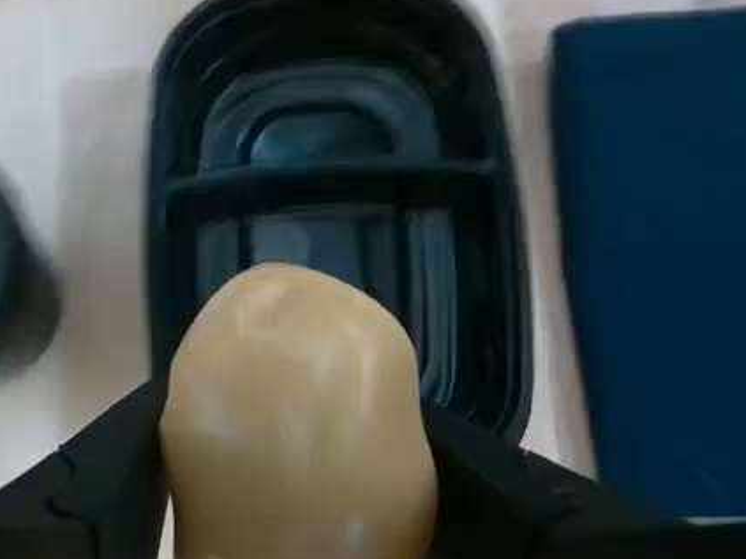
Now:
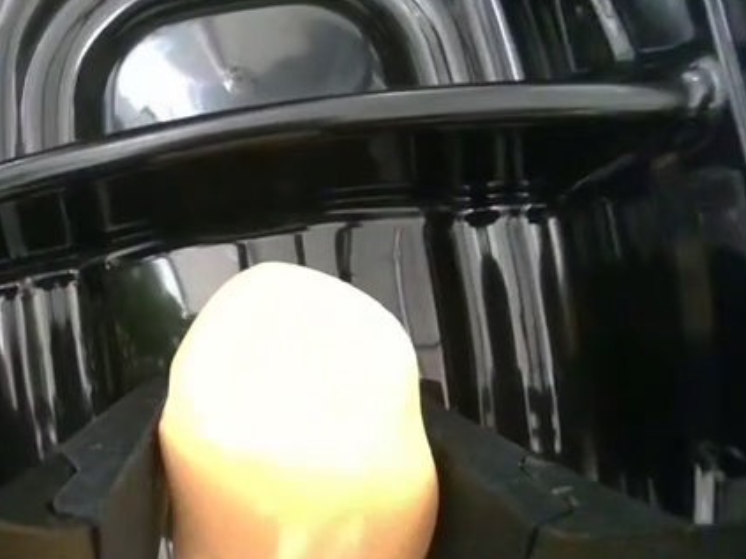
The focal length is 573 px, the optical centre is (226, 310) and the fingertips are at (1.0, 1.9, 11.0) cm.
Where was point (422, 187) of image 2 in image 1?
[392, 192]
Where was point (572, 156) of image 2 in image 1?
[454, 184]
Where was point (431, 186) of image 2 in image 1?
[397, 191]
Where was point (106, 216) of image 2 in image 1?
[248, 196]
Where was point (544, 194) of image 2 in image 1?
[448, 201]
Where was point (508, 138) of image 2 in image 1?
[432, 176]
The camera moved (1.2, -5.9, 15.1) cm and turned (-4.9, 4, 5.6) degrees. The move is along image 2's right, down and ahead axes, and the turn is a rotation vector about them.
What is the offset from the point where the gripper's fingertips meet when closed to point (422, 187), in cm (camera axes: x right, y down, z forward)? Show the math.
Match in image 1: (392, 192)
Lens distortion: small
Corrected for the turn = (392, 192) rotated by (4.9, -4, -5.6) degrees = (338, 128)
Shift in x = 338 − 422 = -84 px
Pixels from centre = 338 − 226 = 112 px
Depth = (focal length × move right − pixels from centre × move ahead) ÷ shift = (573 × 1.2 − 112 × 15.1) ÷ (-84) = (687.6 − 1691.2) ÷ (-84) = -1003.6 ÷ (-84) = 11.9 cm
Right of the camera = (x − centre x) × depth ÷ focal length = (422 − 226) × 11.9 ÷ 573 = 4.1 cm
Down from the camera = (y − centre y) × depth ÷ focal length = (187 − 310) × 11.9 ÷ 573 = -2.6 cm
Offset = (right, down, depth) − fingertips = (4.1, -2.6, 11.9) − (1.0, 1.9, 11.0) = (3.1, -4.5, 0.9) cm
Would the fingertips close on that exact spot? no
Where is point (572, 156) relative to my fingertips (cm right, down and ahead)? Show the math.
Match in image 1: (454, 184)
Lens distortion: small
Corrected for the turn = (454, 184) rotated by (4.9, -4, -5.6) degrees = (398, 115)
Shift in x = 398 − 572 = -174 px
Pixels from centre = 398 − 226 = 172 px
Depth = (focal length × move right − pixels from centre × move ahead) ÷ shift = (573 × 1.2 − 172 × 15.1) ÷ (-174) = (687.6 − 2597.2) ÷ (-174) = -1909.6 ÷ (-174) = 11.0 cm
Right of the camera = (x − centre x) × depth ÷ focal length = (572 − 226) × 11.0 ÷ 573 = 6.6 cm
Down from the camera = (y − centre y) × depth ÷ focal length = (156 − 310) × 11.0 ÷ 573 = -3.0 cm
Offset = (right, down, depth) − fingertips = (6.6, -3.0, 11.0) − (1.0, 1.9, 11.0) = (5.6, -4.9, 0.0) cm
Would the fingertips close on that exact spot? no
